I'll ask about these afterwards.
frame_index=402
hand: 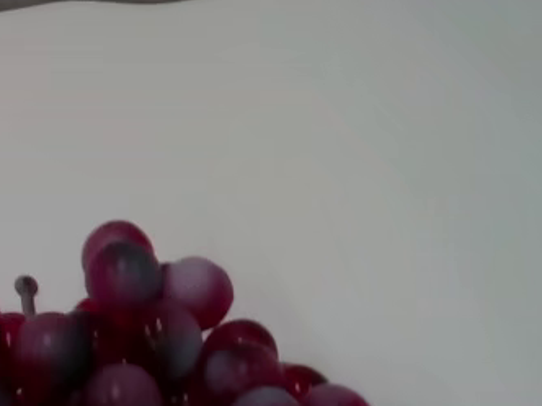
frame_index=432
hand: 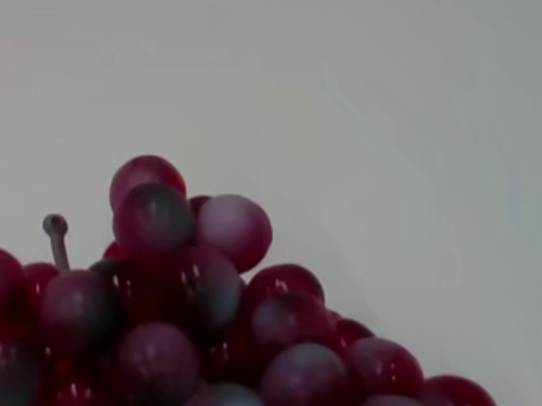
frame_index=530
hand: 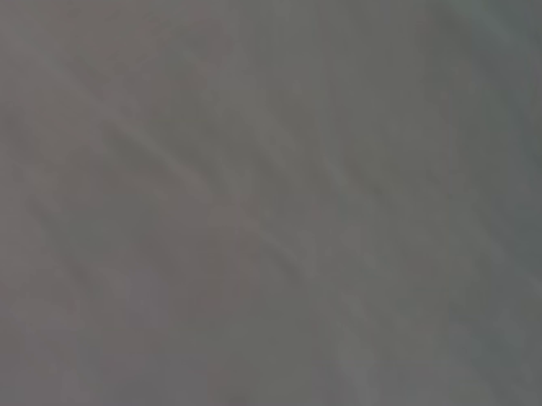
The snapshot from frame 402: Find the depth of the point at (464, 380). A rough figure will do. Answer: 28 centimeters
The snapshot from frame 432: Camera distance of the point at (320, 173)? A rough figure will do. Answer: 32 centimeters
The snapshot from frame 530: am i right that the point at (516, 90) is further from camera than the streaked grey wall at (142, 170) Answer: yes
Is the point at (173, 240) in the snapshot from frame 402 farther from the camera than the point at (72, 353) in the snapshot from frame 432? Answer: yes
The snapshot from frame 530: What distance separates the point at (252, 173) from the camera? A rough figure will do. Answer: 65 centimeters
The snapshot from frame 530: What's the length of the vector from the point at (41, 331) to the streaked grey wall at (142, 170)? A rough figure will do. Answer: 12 centimeters
